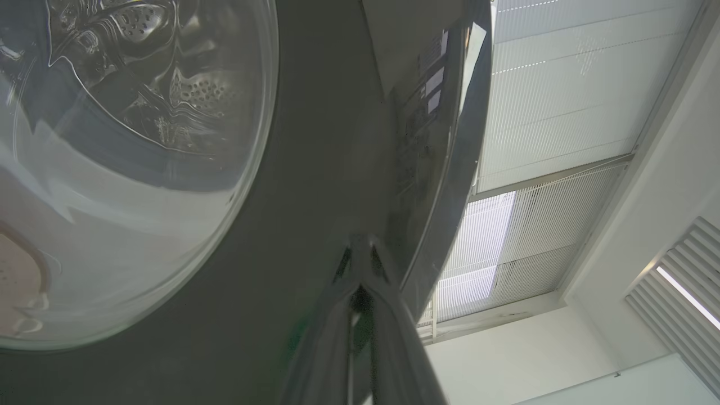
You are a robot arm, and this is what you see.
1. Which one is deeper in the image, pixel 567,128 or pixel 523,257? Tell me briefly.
Pixel 523,257 is deeper.
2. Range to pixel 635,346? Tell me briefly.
Close to 1.98 metres.
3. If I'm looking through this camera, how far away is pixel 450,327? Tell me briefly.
That's 2.65 metres.
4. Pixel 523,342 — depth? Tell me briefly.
Depth: 2.31 metres.
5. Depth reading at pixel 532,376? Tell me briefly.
Estimated at 2.11 metres.
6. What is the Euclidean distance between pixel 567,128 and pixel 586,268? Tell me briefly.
Best guess: 1.48 metres.
